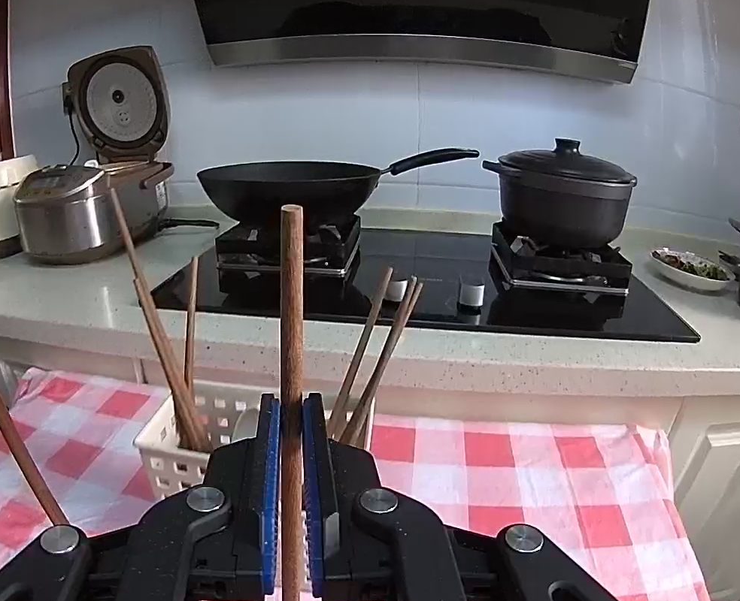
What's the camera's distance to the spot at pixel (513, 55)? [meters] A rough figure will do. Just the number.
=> 0.80
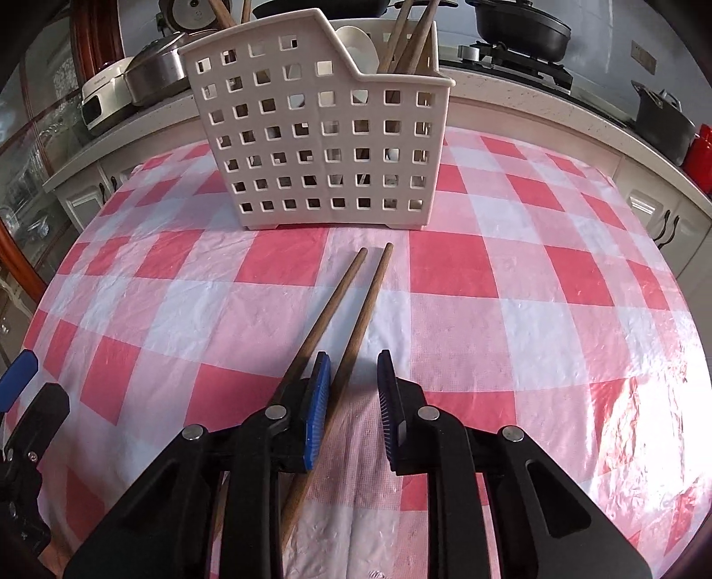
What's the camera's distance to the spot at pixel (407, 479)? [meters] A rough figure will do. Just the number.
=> 0.10
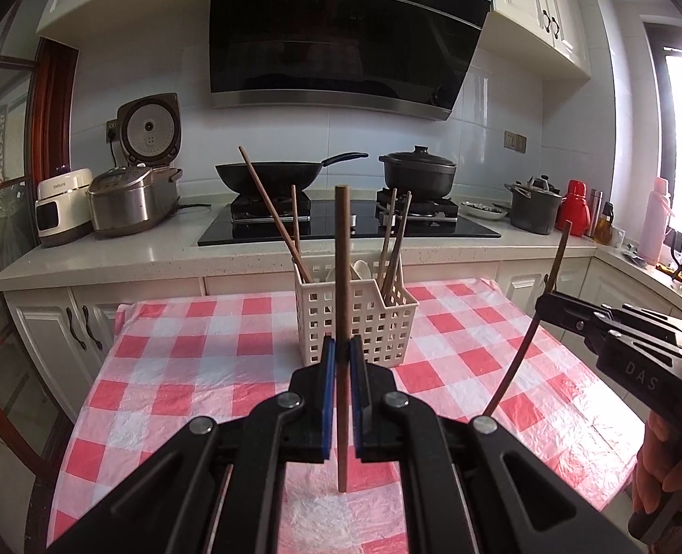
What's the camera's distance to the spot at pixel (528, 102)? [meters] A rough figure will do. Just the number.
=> 1.08
